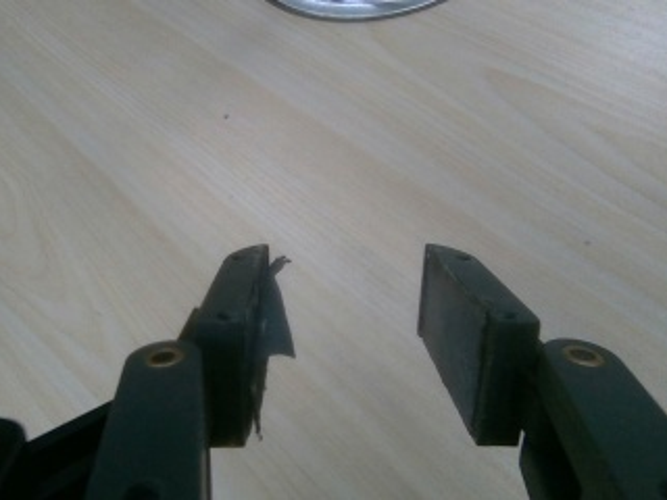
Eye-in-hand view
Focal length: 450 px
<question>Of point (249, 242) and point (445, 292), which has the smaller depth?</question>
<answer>Point (445, 292)</answer>
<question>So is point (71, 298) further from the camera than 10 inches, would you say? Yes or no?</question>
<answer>No</answer>
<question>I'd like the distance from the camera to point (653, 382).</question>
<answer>5.8 inches</answer>
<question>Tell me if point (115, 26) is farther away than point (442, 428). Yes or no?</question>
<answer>Yes</answer>
